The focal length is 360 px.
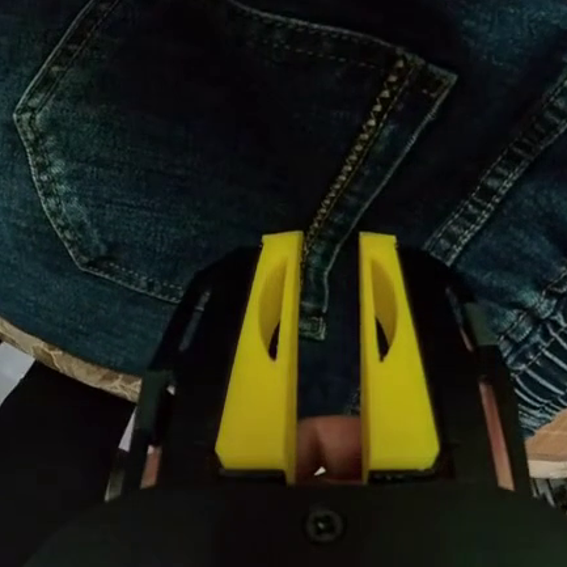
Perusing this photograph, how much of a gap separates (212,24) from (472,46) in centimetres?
8.3

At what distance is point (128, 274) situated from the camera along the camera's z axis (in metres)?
0.160

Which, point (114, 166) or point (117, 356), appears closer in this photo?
point (114, 166)

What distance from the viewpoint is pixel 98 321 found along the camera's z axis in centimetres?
17.4

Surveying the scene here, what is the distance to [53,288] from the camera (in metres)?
0.167

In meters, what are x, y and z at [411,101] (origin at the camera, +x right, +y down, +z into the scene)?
(0.040, -0.057, 0.101)

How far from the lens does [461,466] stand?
0.185 ft

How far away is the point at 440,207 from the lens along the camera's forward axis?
126 mm

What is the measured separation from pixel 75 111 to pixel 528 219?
0.175 metres

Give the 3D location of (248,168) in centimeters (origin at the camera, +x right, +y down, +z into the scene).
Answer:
(-1.4, -4.3, 13.2)

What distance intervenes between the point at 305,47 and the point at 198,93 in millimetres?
42

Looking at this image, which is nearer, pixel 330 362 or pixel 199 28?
pixel 199 28

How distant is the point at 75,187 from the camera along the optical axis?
13.7cm

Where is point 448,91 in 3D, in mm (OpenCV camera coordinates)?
(51, -60, 96)

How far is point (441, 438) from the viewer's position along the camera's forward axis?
62mm

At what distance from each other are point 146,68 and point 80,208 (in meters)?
0.064

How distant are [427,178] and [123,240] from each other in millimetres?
126

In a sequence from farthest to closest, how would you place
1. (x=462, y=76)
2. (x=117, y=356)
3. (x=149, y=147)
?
(x=117, y=356) → (x=149, y=147) → (x=462, y=76)

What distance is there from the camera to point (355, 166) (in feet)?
0.401

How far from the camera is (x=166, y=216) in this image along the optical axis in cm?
14.4

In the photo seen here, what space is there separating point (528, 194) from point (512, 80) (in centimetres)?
4.1

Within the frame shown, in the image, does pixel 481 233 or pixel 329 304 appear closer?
pixel 481 233

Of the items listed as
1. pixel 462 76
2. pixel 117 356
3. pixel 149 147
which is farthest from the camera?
pixel 117 356
